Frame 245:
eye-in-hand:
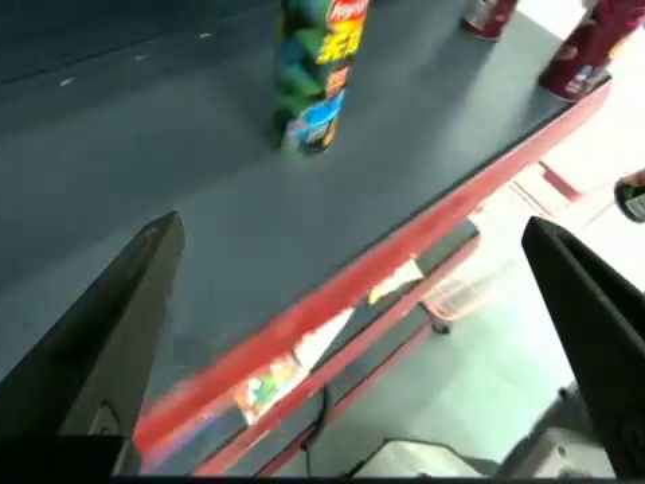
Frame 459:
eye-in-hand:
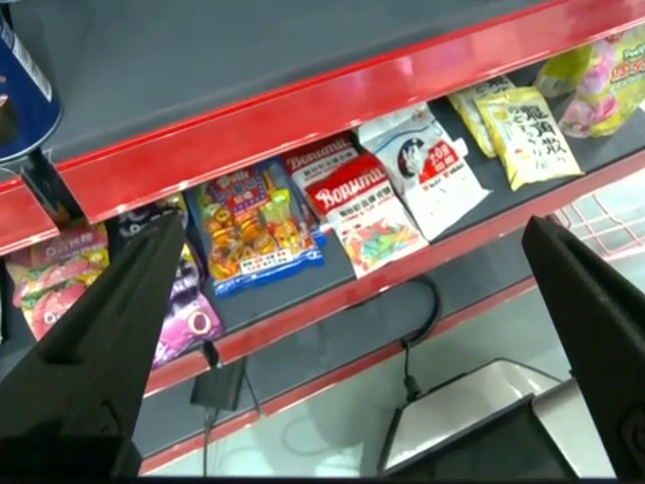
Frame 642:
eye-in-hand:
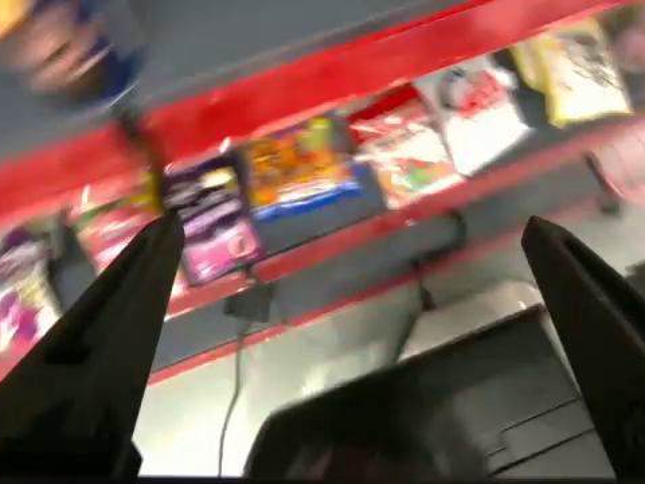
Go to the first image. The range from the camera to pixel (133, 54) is 450 millimetres.
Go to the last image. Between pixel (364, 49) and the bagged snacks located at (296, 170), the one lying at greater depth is the bagged snacks located at (296, 170).
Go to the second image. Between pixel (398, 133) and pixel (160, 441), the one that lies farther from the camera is pixel (160, 441).
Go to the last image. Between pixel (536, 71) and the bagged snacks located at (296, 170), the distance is 439 millimetres.
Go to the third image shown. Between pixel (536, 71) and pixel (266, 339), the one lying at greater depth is pixel (266, 339).
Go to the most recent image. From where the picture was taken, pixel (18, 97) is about 271 millimetres away.
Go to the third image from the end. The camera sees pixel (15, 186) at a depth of 386 millimetres.
